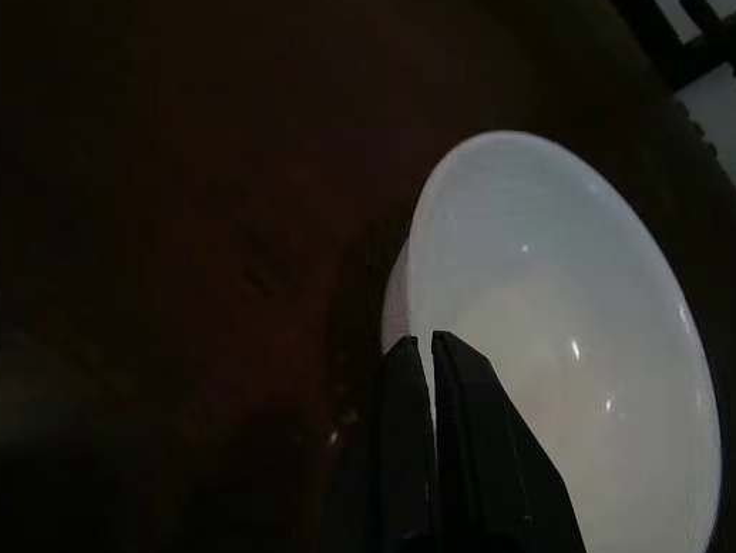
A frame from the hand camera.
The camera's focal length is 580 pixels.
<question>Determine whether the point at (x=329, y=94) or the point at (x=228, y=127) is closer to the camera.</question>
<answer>The point at (x=228, y=127).</answer>
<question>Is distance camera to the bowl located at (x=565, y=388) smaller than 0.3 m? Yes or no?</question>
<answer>Yes.</answer>
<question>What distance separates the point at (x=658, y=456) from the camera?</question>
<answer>0.201 m.</answer>
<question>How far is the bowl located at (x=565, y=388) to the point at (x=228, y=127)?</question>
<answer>0.154 m.</answer>
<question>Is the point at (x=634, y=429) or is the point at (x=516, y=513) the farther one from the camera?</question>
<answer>The point at (x=634, y=429).</answer>
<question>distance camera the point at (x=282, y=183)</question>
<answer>0.196 m.</answer>
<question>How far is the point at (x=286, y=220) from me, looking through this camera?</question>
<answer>0.191 m.</answer>
